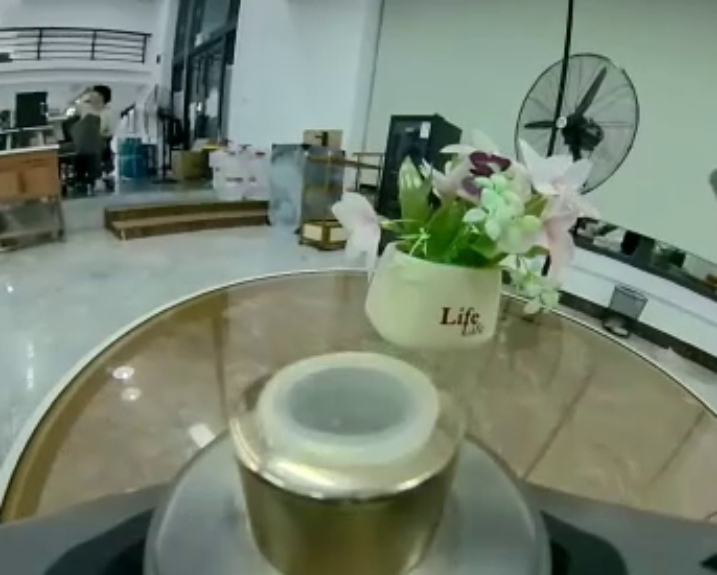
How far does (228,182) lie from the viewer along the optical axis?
315.0 cm

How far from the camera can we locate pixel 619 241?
6.518 feet

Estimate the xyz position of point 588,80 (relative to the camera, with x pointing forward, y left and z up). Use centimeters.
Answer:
(126.0, -114.4, 105.0)

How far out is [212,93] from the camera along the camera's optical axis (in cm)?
481.6

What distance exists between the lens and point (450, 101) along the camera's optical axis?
2.48m

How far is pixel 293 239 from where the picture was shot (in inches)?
104.56

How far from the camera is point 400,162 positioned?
223.2 cm

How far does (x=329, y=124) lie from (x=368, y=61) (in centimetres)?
73.3

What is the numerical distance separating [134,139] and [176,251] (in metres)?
5.99

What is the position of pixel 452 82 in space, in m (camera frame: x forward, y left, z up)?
(2.430, -0.804, 1.744)

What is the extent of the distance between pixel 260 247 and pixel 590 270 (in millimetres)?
2318

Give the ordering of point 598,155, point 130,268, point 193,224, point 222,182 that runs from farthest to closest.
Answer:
point 222,182 > point 193,224 > point 130,268 > point 598,155

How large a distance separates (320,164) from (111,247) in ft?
5.75

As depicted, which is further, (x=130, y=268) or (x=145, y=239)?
(x=145, y=239)

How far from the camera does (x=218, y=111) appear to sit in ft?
15.64

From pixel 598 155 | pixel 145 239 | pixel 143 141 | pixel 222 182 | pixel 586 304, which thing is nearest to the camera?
pixel 598 155

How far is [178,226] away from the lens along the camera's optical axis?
2454mm

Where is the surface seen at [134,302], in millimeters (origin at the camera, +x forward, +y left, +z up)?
(1190, 972, -47)

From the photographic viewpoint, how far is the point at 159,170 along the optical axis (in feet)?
20.39

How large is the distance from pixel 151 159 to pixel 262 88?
440.5cm

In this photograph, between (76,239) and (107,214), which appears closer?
(76,239)

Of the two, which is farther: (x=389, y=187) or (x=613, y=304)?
(x=389, y=187)

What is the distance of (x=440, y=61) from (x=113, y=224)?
3.08 m
